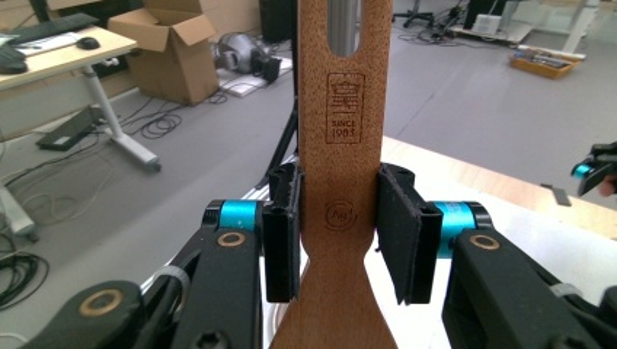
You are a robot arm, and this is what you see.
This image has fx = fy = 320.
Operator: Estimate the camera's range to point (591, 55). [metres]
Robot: 2.7
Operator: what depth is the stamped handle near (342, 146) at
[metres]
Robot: 0.1
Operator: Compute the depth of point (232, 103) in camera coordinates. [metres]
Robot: 2.2
